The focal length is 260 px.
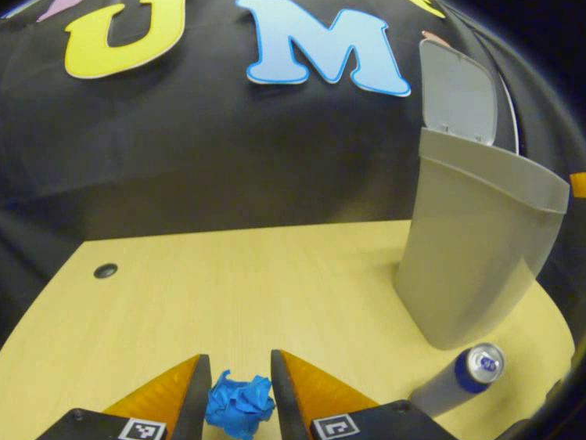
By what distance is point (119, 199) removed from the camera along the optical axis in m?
0.456

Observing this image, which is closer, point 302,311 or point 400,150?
point 302,311

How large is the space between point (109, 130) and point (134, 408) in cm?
56.3

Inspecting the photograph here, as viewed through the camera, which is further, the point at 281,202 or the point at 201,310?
the point at 281,202

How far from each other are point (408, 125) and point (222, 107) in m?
0.445

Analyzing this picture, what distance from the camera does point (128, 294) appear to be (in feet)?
1.212

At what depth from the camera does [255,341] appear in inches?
12.15

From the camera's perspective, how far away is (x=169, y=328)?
31.4 centimetres

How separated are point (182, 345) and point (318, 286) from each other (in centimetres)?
25.9

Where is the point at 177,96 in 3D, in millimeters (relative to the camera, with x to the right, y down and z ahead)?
(-213, -295, 414)

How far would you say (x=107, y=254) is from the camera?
46.6 centimetres

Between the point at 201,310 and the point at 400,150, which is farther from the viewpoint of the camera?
the point at 400,150

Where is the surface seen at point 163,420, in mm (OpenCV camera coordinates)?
(-38, 75, 48)

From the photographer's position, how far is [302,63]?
434 mm

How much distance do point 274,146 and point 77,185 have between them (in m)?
0.457

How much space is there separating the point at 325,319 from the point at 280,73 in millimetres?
522

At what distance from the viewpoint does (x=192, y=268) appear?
46.0 cm

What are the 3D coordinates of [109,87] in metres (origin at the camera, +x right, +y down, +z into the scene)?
(-0.359, -0.348, 0.358)

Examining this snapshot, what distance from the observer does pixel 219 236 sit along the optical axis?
22.19 inches

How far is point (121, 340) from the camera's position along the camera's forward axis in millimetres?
269

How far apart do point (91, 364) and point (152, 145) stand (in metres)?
0.476
